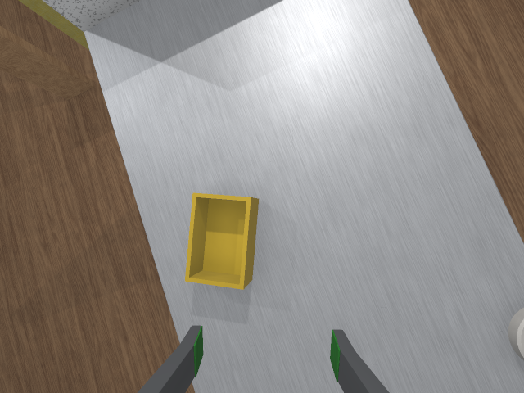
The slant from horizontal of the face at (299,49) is 0°.
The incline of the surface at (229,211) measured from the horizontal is 0°.
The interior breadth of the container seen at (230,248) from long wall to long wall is 3 in.
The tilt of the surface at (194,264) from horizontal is 89°.
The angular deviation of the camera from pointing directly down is 12°.
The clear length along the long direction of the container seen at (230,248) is 5 in.
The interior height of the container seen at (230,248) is 2 in.
